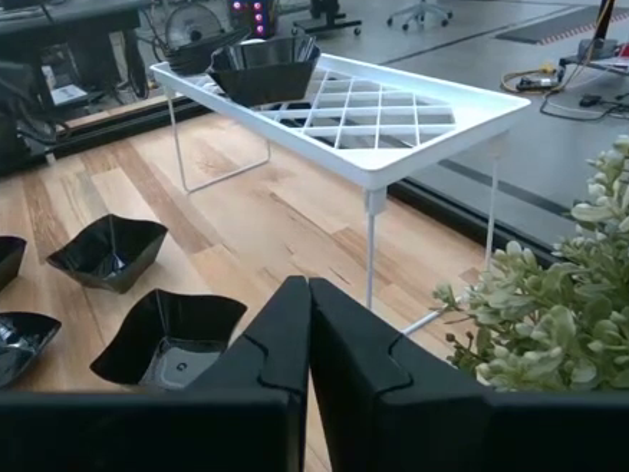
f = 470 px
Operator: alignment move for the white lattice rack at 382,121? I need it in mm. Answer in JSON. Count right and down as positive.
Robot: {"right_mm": 70, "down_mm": -4}
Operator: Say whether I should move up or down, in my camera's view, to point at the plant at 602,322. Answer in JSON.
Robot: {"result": "down"}
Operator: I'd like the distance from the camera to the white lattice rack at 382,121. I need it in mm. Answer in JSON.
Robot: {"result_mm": 318}
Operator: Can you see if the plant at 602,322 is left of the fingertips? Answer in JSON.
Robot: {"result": false}
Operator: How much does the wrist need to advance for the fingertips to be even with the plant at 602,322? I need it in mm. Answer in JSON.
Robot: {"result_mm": 8}
